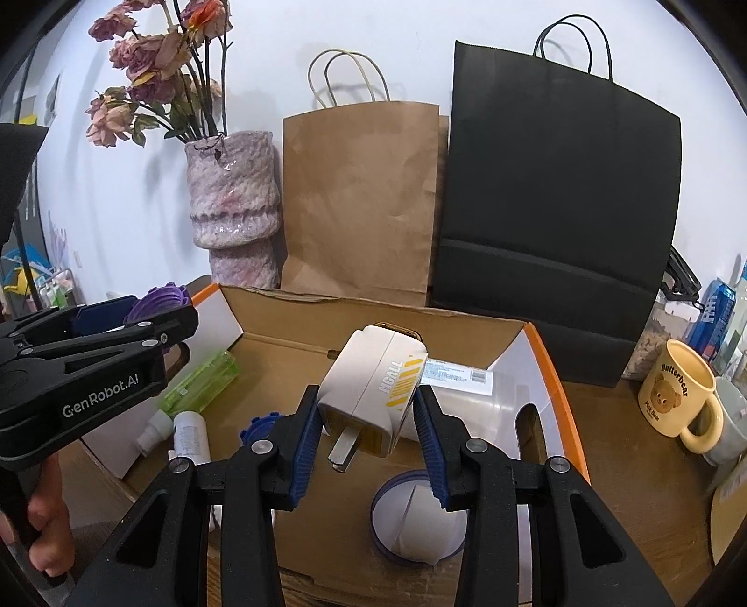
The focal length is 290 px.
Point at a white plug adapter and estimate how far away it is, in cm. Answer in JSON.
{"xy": [374, 374], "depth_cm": 10.6}
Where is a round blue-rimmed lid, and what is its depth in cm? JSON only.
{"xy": [416, 518], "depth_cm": 14.6}
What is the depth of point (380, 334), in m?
0.118
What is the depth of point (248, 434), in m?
0.182
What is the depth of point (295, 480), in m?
0.067
